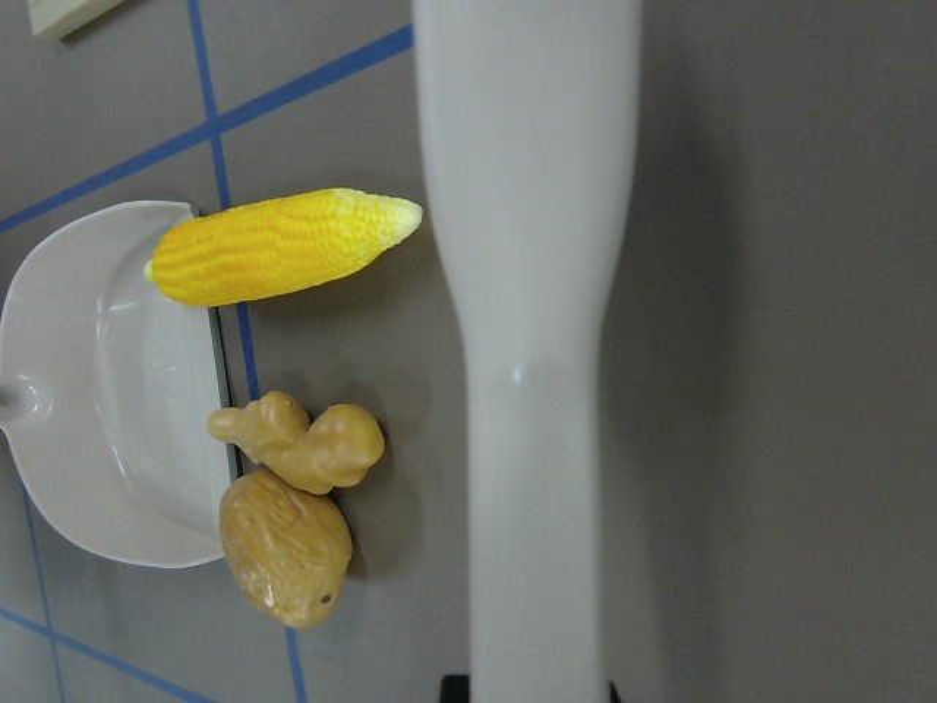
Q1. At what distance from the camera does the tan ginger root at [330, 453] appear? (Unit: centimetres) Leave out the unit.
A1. 34.5

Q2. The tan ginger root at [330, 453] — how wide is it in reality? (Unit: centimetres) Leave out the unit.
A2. 4.2

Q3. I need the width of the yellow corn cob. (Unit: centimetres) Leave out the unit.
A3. 4.4

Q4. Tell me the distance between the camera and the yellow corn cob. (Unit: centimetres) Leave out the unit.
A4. 31.8

